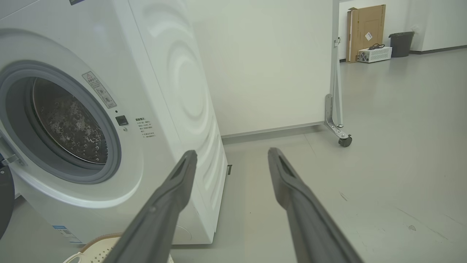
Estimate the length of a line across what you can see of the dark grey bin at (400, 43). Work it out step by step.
Real size ≈ 22.0 cm
Endpoints: (390, 45), (410, 43)
Apparent size = √((410 - 390)² + (45 - 43)²) = 20 px
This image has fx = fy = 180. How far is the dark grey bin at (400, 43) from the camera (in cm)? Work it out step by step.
Depth = focal length × real size / apparent size = 180 × 22.0 / 20 = 198.0 cm
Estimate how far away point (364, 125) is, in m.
1.033
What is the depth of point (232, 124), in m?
1.019
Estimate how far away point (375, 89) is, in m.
1.440
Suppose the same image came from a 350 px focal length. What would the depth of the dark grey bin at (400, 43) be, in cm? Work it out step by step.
Depth = focal length × real size / apparent size = 350 × 22.0 / 20 = 385.0 cm
